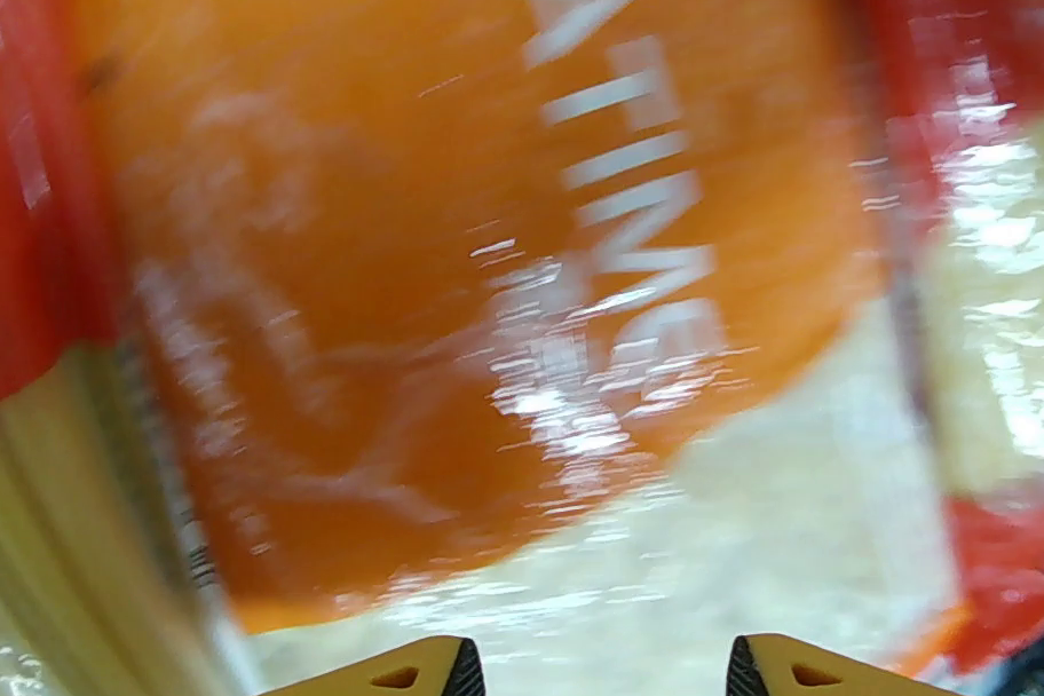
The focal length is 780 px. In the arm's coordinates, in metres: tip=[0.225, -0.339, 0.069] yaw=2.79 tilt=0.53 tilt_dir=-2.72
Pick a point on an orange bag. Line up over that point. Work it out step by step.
Orange bag: at (441, 152)
Going straight down, the gripper lands at: (438, 484)
Offset right in the picture ≈ 0.002 m
Offset up in the picture ≈ 0.065 m
Picture right, in the arm's axes = (cos(yaw), sin(yaw)) = (cos(2.79), sin(2.79)) = (-0.939, 0.344)
Picture up, in the arm's axes = (-sin(yaw), cos(yaw)) = (-0.344, -0.939)
Move = offset right · picture right + offset up · picture up = 0.002 · (-0.939, 0.344) + 0.065 · (-0.344, -0.939) = (-0.024, -0.060) m
Target = tip + move = (0.225, -0.339) + (-0.024, -0.060) = (0.201, -0.399) m
Length of the move = √((-0.024)² + (-0.060)²) = 0.065 m
Lined up before moving (within 0.02 m)? 0.065 ≥ 0.02, so no
